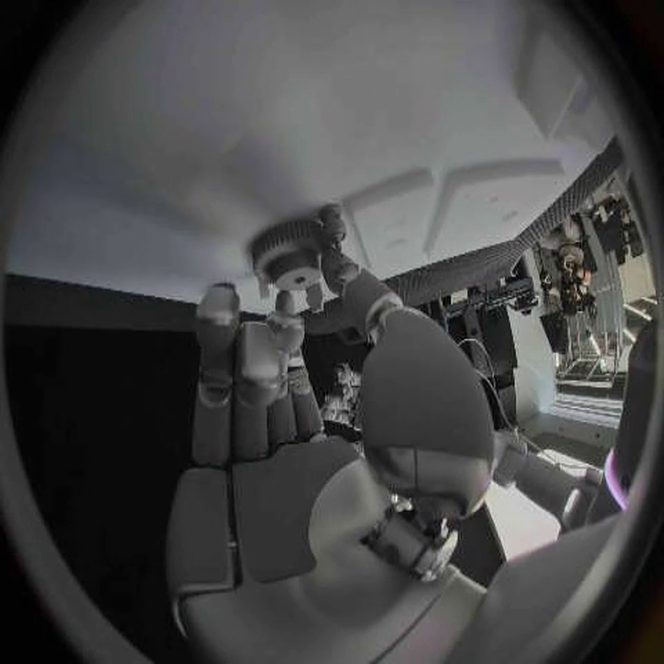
Between the small toothed gear @ <288, 255> and the surface at <458, 274>, the nearer to the camera turns out to be the small toothed gear @ <288, 255>.
Between the surface at <271, 161> and the surface at <469, 255>, the nearer to the camera turns out to be the surface at <271, 161>.
Between the surface at <316, 288> and the surface at <173, 242>, the nearer to the camera turns out to be the surface at <173, 242>.
